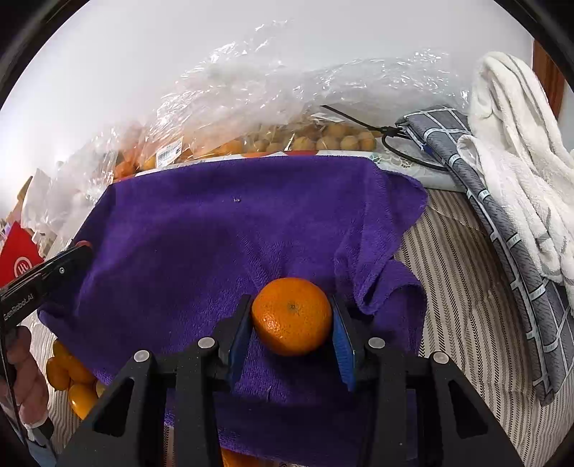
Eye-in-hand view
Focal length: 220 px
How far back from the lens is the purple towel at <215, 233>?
18.2 centimeters
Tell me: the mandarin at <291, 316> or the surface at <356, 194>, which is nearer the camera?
The mandarin at <291, 316>
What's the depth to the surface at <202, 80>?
23.1 centimeters
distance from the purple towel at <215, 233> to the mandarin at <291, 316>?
11.6 centimeters
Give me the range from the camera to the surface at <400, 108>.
19.7 centimeters
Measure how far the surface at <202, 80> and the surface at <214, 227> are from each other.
23.0 centimeters
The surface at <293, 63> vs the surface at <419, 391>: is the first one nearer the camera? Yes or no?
No
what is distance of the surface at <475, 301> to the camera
11.9 centimeters
